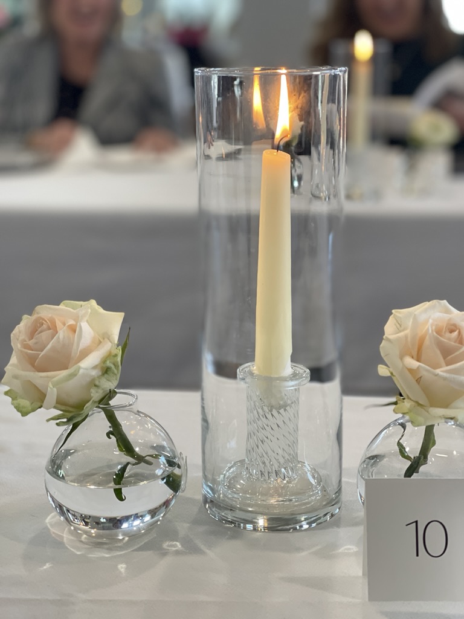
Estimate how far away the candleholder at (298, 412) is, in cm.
78.2
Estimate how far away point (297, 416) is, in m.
0.732
